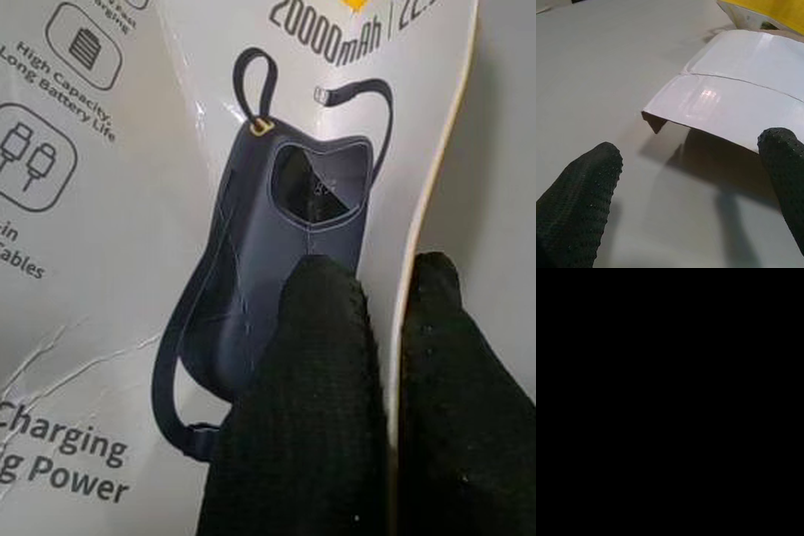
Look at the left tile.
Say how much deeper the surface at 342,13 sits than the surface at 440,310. approximately 0.059 meters
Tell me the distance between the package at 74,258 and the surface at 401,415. approximately 0.060 meters
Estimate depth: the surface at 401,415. approximately 0.066 meters
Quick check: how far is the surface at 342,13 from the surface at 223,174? approximately 0.049 meters
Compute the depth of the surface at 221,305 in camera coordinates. approximately 0.107 meters
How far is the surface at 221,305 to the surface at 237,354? approximately 0.009 meters
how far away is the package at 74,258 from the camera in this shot approximately 0.100 meters
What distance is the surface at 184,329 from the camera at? approximately 0.105 meters
